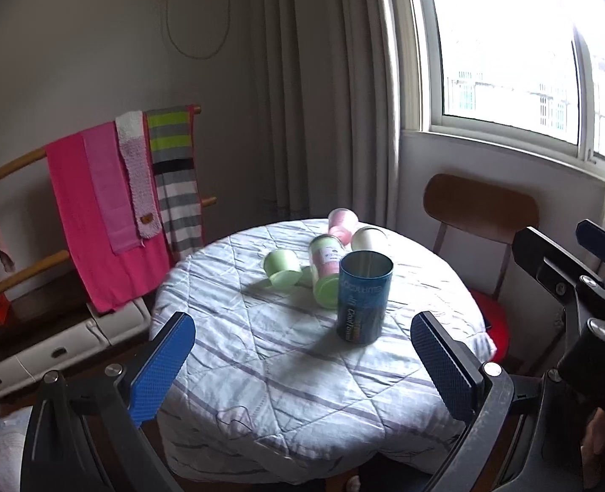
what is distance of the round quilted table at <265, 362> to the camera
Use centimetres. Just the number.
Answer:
30.0
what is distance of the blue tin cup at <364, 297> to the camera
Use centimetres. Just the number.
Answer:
28.1
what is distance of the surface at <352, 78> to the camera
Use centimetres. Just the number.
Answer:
85.8
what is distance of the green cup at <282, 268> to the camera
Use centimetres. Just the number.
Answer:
41.7
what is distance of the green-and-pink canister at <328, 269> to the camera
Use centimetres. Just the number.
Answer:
37.6
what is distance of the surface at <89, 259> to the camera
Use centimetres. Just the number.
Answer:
84.1
